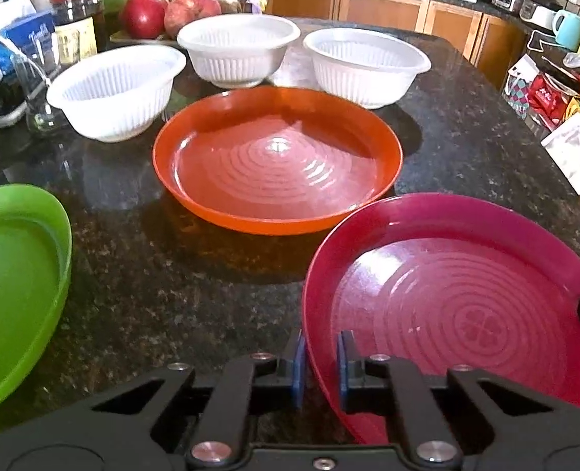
(1) Estimate how far from the lens the spot at <360, 228> is. A rough figure will do.
Solution: Around 216 mm
(2) How far back from the lens is the magenta plate at <450, 306>? A rough figure will do.
Solution: Around 193 mm
(3) What distance separates the orange plate at <277, 163> from the camera? A rough figure will do.
Solution: Around 301 mm
(4) In this picture, how far from the camera is the spot at <409, 286>? A rough figure will do.
Solution: Around 202 mm
(5) What depth would a depth sensor at the camera report for the spot at <98, 320>? A rough figure will do.
Solution: Around 199 mm
(6) In the actual world, the magenta plate at <450, 306> is how far from the orange plate at <277, 163>? A rough figure will do.
Solution: Around 174 mm
